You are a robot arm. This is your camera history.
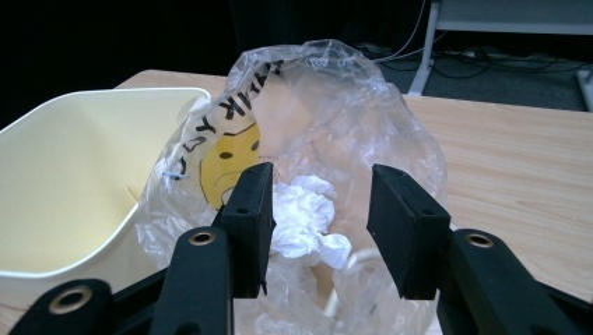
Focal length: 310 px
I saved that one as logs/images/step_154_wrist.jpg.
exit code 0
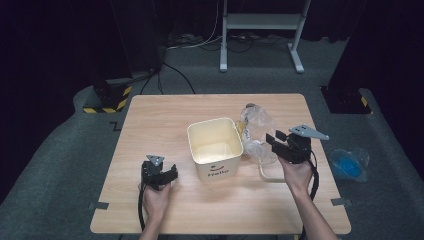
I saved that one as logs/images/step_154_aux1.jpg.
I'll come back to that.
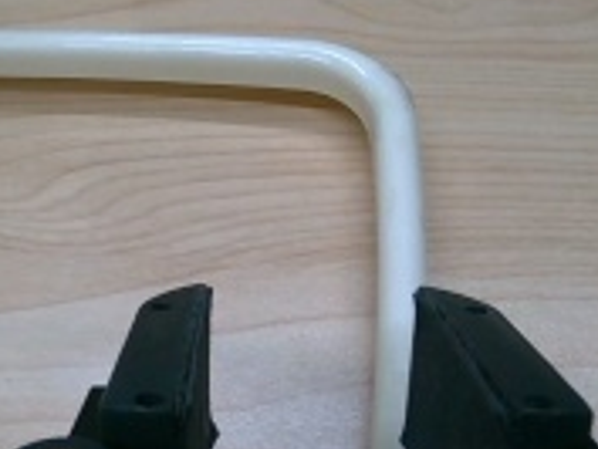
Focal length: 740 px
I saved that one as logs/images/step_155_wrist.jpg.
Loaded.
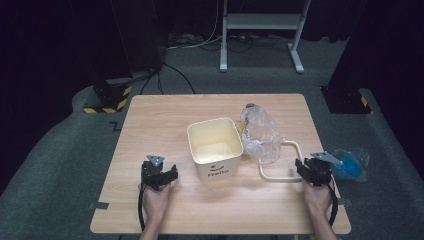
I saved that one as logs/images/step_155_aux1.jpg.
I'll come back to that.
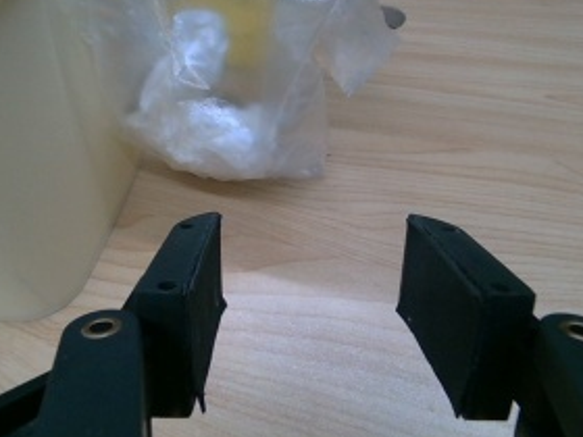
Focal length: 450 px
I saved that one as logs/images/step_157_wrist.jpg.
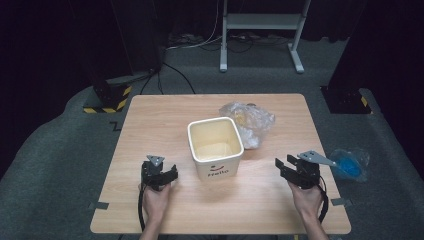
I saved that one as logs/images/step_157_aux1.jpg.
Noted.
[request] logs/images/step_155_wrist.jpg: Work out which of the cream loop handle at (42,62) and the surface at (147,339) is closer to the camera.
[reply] The surface at (147,339) is nearer the lens.
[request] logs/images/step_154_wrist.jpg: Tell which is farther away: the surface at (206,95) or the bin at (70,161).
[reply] The bin at (70,161) is farther.
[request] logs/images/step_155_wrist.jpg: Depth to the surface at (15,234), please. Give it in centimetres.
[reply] The surface at (15,234) sits about 16.4 cm away.
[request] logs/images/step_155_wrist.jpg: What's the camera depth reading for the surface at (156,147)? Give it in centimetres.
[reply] Somewhere near 18.2 cm.
